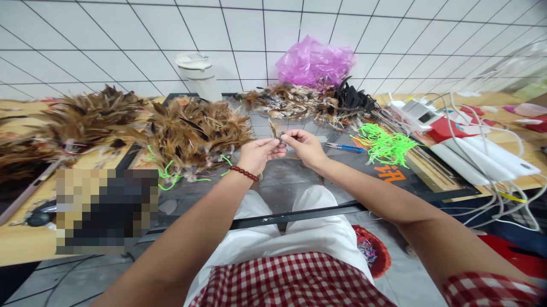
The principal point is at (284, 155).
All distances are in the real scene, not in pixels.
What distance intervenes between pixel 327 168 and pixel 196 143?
294 millimetres

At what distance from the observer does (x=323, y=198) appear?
0.54 m

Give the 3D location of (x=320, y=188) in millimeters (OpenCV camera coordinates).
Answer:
(156, 194, 591)

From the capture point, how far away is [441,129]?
450 millimetres

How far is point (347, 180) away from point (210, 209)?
24.2cm

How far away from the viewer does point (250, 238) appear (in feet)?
1.35

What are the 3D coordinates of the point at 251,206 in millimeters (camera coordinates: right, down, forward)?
(-142, 292, 570)

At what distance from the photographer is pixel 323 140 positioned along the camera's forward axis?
1.03 metres

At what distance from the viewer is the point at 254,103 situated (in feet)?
1.61

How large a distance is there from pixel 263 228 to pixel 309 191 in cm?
26.1

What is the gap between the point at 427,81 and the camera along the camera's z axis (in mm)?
605

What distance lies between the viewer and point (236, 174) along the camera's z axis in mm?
247

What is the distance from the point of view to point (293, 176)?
3.712 ft

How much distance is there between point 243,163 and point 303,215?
173mm

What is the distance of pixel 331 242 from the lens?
0.37 meters

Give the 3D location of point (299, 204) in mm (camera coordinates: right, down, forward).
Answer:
(63, 292, 595)

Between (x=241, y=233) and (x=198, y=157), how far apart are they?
35.7cm
